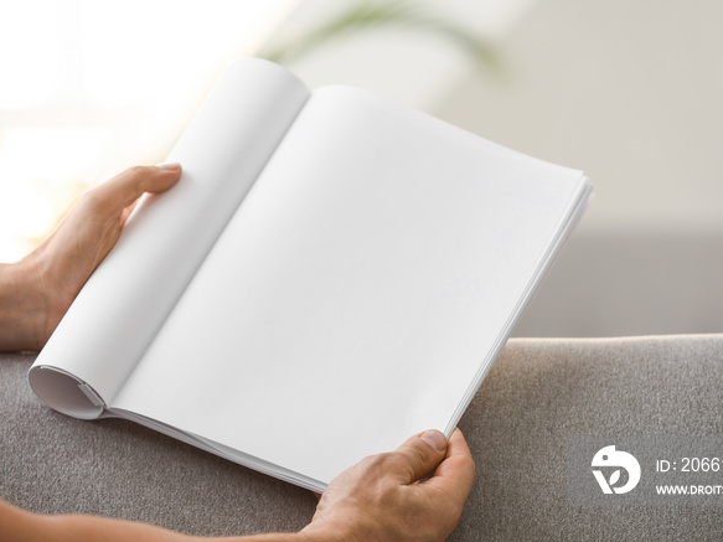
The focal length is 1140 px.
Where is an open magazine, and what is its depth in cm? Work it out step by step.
Pixel: (311, 277)
Endpoints: (34, 386), (579, 173)
Apparent span = sqrt((579 - 34)^2 + (386 - 173)^2) = 585 px
Real span ≈ 36.0 cm
Depth = focal length * real span / apparent span = 1140 * 36.0 / 585 = 70.2 cm
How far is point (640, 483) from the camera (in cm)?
69.4
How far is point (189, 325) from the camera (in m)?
0.688
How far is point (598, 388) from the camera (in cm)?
73.4
